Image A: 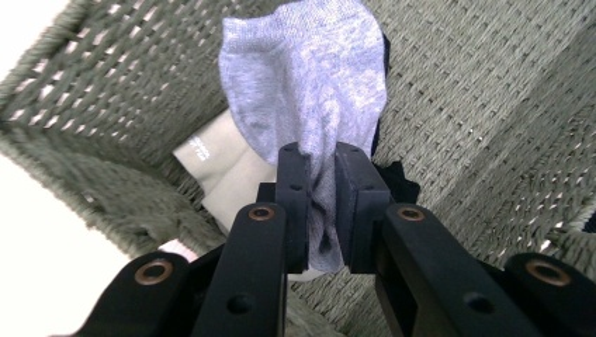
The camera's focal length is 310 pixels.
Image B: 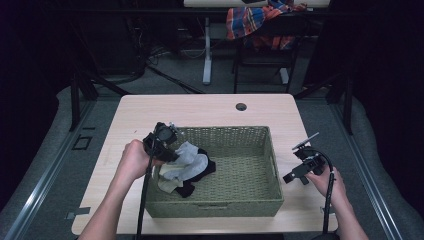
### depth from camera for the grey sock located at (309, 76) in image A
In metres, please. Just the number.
0.117

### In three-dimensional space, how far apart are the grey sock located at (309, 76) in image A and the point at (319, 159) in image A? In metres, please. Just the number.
0.033

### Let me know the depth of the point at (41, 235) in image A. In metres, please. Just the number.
0.247

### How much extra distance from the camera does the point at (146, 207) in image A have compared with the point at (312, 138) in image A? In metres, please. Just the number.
0.058

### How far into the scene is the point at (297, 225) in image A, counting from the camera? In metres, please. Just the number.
0.085

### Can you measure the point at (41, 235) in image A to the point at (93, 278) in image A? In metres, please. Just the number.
0.056

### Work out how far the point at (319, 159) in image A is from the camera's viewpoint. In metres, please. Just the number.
0.112

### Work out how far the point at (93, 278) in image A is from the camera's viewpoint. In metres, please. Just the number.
0.244

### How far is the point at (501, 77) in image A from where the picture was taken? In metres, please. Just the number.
0.239

